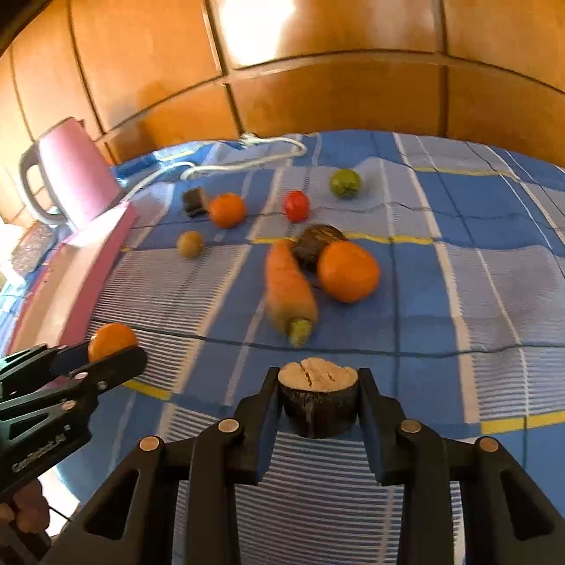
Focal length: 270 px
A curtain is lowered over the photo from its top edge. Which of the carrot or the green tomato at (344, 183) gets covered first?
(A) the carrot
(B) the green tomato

(B) the green tomato

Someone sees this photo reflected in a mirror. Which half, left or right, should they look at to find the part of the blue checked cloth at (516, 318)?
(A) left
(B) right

(A) left

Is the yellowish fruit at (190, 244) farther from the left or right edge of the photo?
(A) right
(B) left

(A) right

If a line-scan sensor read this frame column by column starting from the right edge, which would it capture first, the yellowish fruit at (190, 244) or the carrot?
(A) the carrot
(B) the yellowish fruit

(A) the carrot

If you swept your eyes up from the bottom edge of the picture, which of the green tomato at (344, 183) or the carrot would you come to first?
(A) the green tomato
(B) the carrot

(B) the carrot

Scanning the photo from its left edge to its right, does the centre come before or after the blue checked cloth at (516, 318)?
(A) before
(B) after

(A) before

